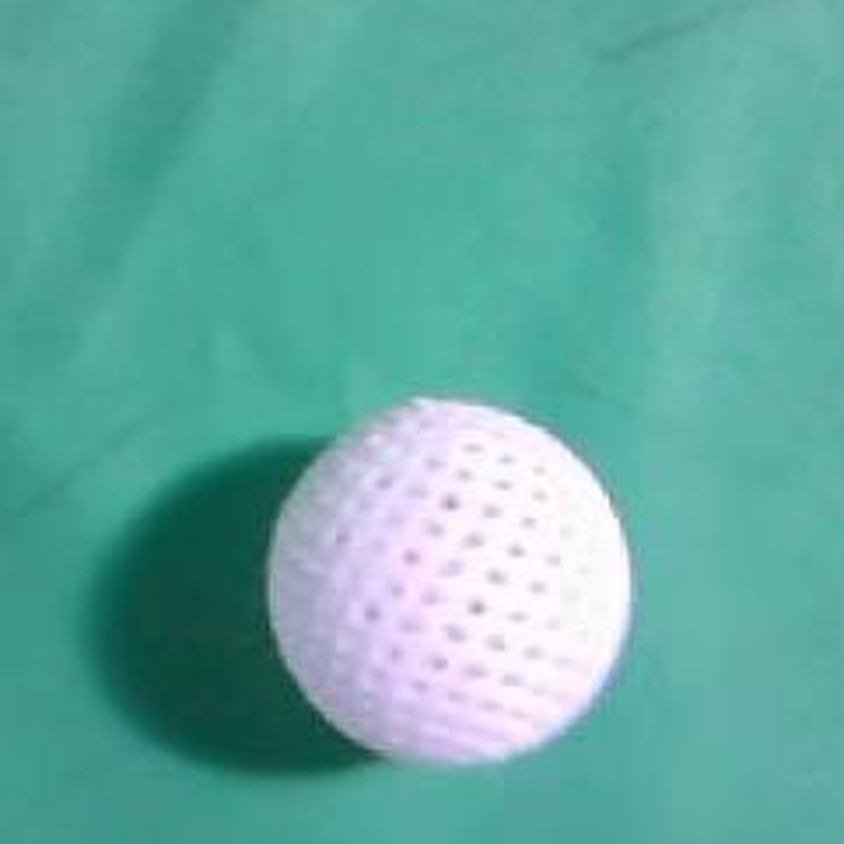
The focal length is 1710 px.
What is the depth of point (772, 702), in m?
0.22
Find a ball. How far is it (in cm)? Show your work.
Location: (450, 565)
Edge pixels: (320, 457), (580, 717)
Span in the image = sqrt((580 - 320)^2 + (717 - 457)^2) = 368 px
Physical span ≈ 4.0 cm
Depth = focal length * physical span / span in the image = 1710 * 4.0 / 368 = 18.6 cm
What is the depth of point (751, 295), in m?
0.22
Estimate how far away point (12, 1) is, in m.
0.22
